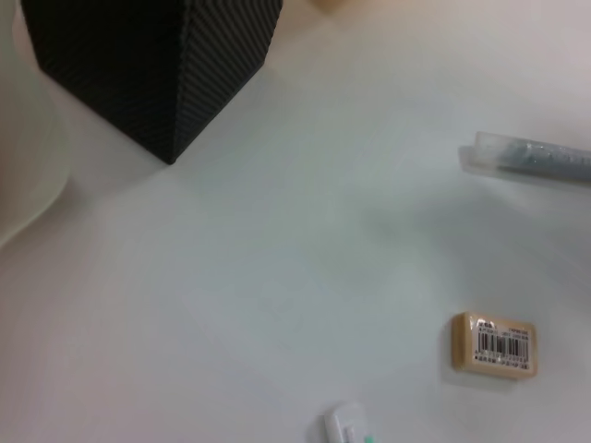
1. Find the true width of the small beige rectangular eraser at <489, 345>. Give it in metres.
around 0.022 m
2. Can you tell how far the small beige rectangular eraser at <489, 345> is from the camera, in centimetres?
around 22.6 cm
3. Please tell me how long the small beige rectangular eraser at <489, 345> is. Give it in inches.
around 1.3 in
